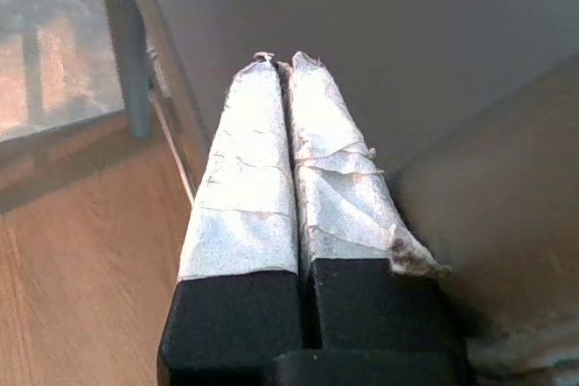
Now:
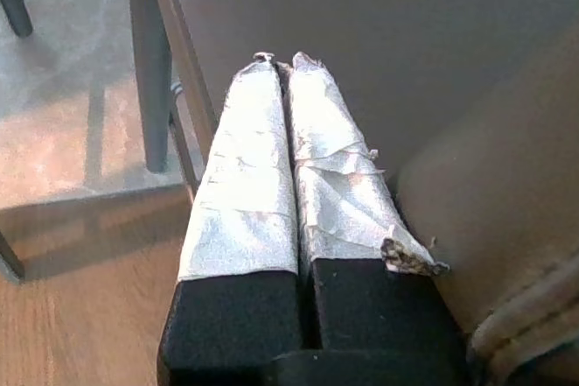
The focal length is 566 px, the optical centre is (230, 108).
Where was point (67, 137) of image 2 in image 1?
[5, 80]
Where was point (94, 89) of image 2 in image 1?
[25, 30]
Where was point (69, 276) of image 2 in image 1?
[25, 208]
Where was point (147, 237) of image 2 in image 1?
[96, 163]
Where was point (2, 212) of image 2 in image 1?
out of view
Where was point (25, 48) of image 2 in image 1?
out of view
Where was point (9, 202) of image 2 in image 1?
out of view
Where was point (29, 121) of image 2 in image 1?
out of view
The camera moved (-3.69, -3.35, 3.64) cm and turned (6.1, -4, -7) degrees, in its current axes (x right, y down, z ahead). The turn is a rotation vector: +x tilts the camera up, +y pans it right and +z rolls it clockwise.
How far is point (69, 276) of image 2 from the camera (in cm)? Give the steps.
Same point in image 1: (25, 208)
Lens distortion: small
Without the rotation = (25, 208) rotated by (-6.1, 4, 7) degrees = (50, 245)
Shift in y = 245 − 276 = -31 px
Pixels from centre = 245 − 108 = 137 px
Depth = (focal length × move down − pixels from centre × move ahead) ÷ shift = (566 × (-3.35) − 137 × 3.64) ÷ (-31) = (-1896.1 − 498.68) ÷ (-31) = -2394.78 ÷ (-31) = 77.3 cm
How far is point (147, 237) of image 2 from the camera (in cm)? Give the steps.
Same point in image 1: (96, 163)
Lens distortion: small
Without the rotation = (96, 163) rotated by (-6.1, 4, 7) degrees = (126, 209)
Shift in y = 209 − 237 = -28 px
Pixels from centre = 209 − 108 = 101 px
Depth = (focal length × move down − pixels from centre × move ahead) ÷ shift = (566 × (-3.35) − 101 × 3.64) ÷ (-28) = (-1896.1 − 367.64) ÷ (-28) = -2263.74 ÷ (-28) = 80.8 cm
